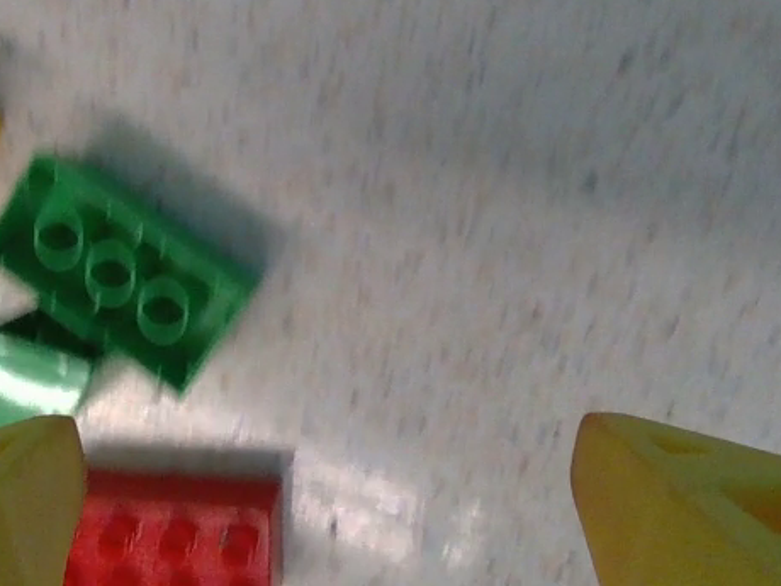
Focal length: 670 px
Which side of the green lego near 123,276 do I put my fingers on to slide it closer to the gripper, left or right, in the camera view?
Left.

If this photo were turned upside down, which would then appear lower in it: the red lego near 162,539 or the green lego near 123,276?
The green lego.

If this photo were printed on thin paper and viewed from the back against a light, which side would the green lego near 123,276 be on, right or left?
Right.

